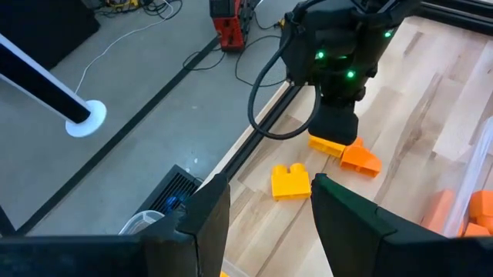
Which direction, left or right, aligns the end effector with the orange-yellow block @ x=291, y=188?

For the orange-yellow block @ x=291, y=188, it's right.

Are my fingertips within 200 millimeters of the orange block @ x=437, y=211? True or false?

False

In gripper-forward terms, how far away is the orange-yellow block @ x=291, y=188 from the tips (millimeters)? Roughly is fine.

Around 275 millimeters forward.

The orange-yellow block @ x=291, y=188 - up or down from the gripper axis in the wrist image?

The answer is down.

